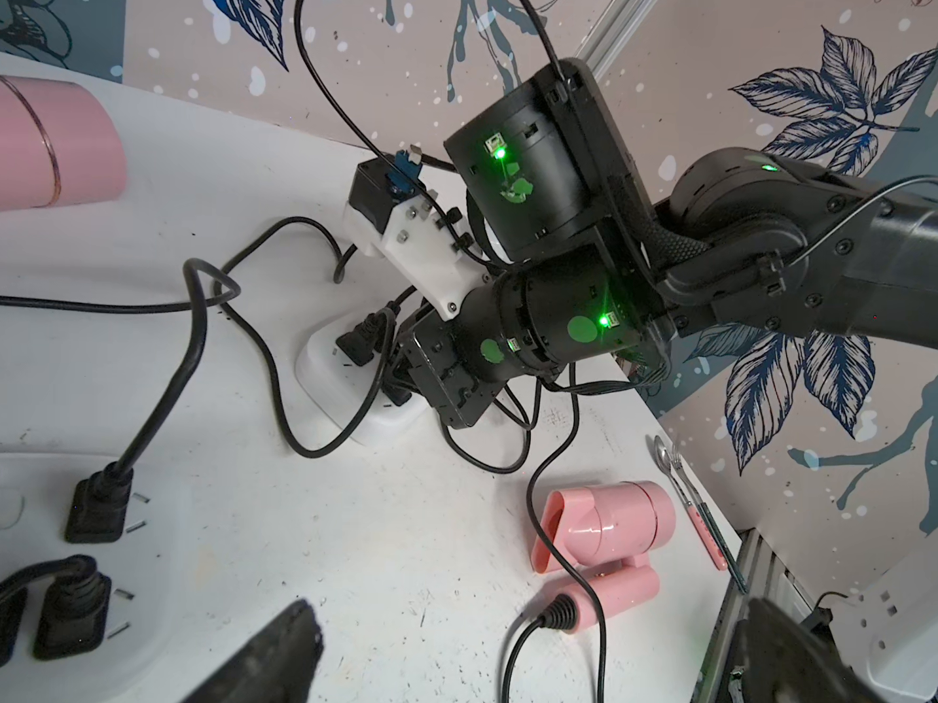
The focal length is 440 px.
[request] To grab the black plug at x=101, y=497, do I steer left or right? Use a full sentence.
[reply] Relative to my fingers, the black plug at x=101, y=497 is on my left.
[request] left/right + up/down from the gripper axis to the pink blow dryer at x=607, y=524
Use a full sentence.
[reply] The sideways and vertical offset from the gripper's axis to the pink blow dryer at x=607, y=524 is 70mm right and 201mm down.
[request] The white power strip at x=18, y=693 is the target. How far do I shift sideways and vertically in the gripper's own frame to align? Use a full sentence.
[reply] To line the gripper up with the white power strip at x=18, y=693 in its own frame, it should move 185mm left and 82mm down.
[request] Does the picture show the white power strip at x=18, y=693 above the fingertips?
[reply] No.
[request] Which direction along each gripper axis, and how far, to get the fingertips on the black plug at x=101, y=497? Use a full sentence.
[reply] Using the gripper's own axes, the move from the fingertips to the black plug at x=101, y=497 is 178mm left, 39mm down and 79mm forward.
